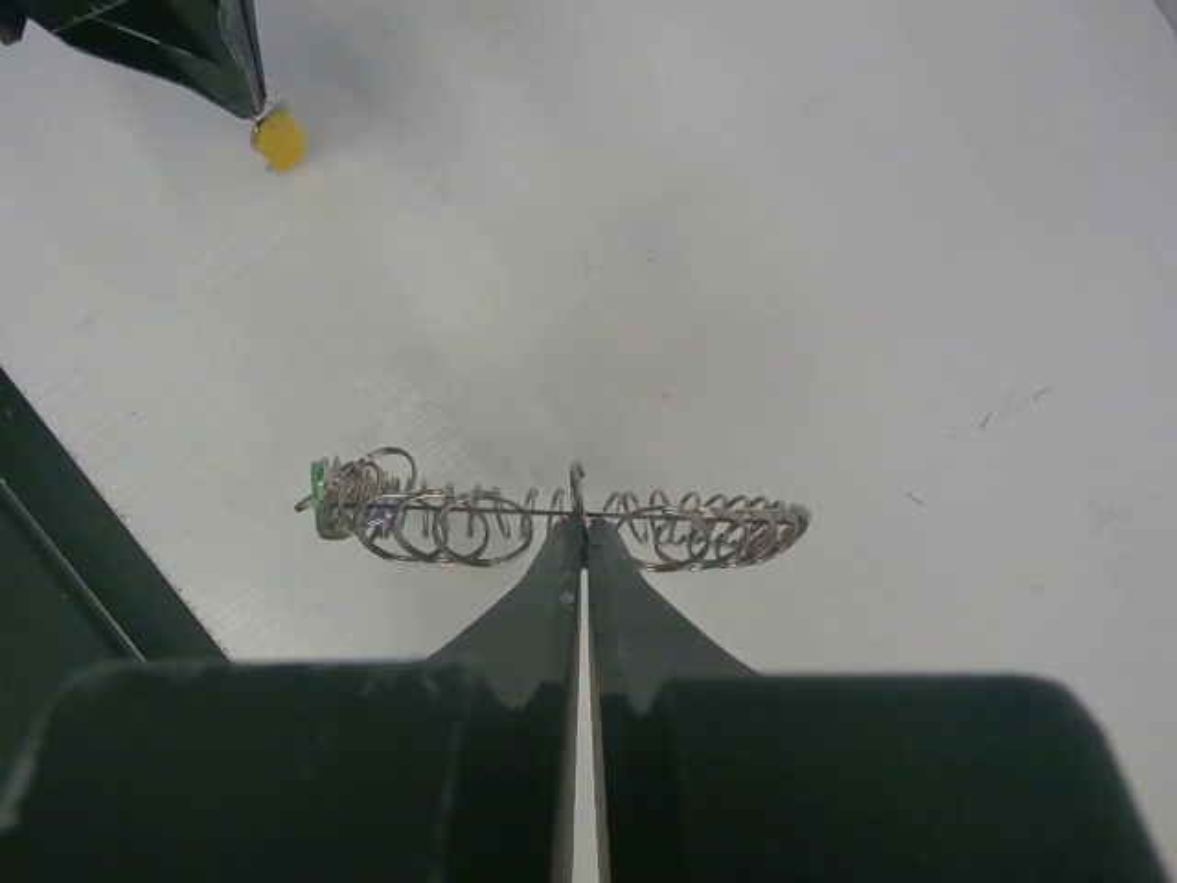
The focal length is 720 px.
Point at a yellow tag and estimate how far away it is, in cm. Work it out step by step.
Location: (280, 138)
Edges: (264, 153), (298, 125)
Span in the image = √((298 - 264)² + (153 - 125)²) = 44 px
Real span ≈ 2.2 cm
Depth = focal length × real span / span in the image = 720 × 2.2 / 44 = 36.0 cm
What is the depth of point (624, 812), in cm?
5.8
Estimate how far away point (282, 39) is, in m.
0.379
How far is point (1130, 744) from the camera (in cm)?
43.4
